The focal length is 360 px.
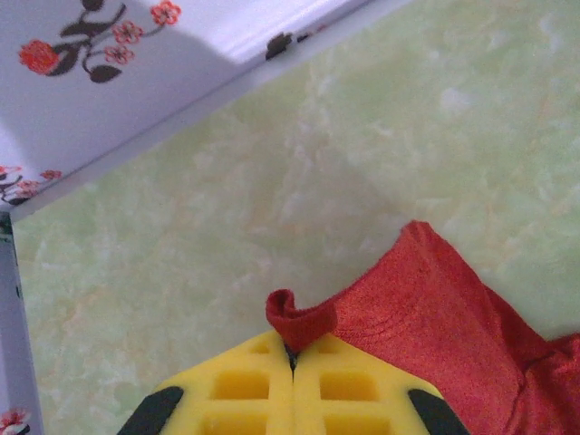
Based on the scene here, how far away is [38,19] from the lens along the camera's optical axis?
0.220 meters

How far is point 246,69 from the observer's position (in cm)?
31.5

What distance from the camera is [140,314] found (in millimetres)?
324

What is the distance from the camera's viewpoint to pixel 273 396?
6.3cm

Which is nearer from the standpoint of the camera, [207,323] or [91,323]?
[207,323]

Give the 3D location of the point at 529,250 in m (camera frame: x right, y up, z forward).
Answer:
(0.151, -0.021, 0.222)

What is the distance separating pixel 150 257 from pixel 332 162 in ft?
0.609

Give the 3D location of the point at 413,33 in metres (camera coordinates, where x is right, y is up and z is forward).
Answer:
(0.091, 0.135, 0.261)

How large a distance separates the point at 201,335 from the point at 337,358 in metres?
0.250

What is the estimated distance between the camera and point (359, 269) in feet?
0.848

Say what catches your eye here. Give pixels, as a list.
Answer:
- red t-shirt (304, 320)

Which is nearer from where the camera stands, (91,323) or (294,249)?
(294,249)

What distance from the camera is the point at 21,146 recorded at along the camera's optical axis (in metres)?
0.324

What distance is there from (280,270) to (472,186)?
0.150 m

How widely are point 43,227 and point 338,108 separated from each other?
333 mm

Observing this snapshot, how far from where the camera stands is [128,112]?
0.325 meters

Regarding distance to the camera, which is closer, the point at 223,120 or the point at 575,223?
the point at 575,223

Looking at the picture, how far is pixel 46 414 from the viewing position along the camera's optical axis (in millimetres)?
352
